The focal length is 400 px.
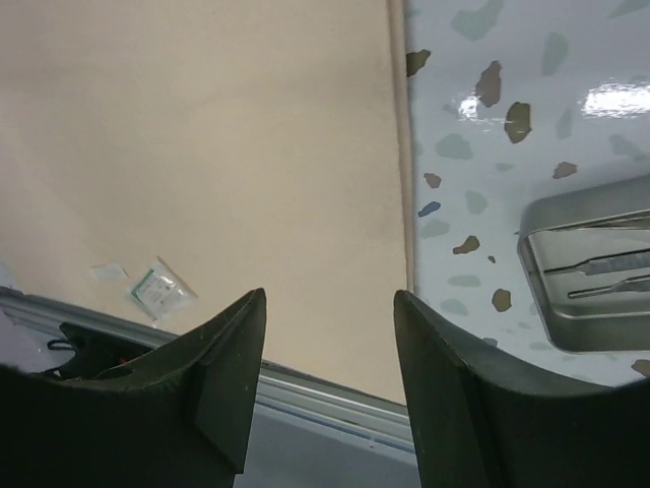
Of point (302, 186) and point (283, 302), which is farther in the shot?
point (283, 302)

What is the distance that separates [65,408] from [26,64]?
374 millimetres

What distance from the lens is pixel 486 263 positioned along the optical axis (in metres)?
0.250

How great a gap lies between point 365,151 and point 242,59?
3.48 inches

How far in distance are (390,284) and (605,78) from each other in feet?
0.558

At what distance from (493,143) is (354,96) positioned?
0.076m

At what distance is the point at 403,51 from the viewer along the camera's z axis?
0.191 m

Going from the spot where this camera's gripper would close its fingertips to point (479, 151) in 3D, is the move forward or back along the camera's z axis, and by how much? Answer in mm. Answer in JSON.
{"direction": "forward", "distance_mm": 61}

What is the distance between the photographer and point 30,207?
17.74 inches

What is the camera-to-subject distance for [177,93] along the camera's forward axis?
0.862 feet

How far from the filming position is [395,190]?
0.238 meters

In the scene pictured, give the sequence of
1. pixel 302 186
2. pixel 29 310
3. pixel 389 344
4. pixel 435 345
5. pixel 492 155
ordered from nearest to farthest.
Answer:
pixel 435 345 < pixel 492 155 < pixel 302 186 < pixel 389 344 < pixel 29 310

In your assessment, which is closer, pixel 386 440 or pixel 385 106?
pixel 385 106

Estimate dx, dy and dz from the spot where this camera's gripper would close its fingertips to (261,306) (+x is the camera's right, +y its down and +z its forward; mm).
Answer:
(-23, 1, -13)

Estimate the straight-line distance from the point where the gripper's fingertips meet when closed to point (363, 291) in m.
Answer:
0.156

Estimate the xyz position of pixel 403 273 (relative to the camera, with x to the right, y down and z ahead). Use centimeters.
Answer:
(4.8, 1.6, 27.5)

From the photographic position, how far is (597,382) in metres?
0.270

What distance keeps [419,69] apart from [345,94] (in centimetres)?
4.0

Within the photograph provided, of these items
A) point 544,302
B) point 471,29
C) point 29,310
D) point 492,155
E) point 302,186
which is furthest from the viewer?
point 29,310

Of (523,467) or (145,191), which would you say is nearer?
(523,467)

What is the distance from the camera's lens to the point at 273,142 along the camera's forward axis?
25.5cm

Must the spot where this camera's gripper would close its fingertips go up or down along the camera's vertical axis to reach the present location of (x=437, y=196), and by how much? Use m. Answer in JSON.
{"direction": "up", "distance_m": 0.050}

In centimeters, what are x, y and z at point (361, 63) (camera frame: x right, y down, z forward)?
(1.4, -9.4, 20.1)

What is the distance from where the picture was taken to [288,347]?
1.289ft

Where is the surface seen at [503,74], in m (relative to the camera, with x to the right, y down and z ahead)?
(0.079, -0.082, 0.184)

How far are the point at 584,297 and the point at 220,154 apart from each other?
25.1 centimetres

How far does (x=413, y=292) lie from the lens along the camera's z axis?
287 millimetres
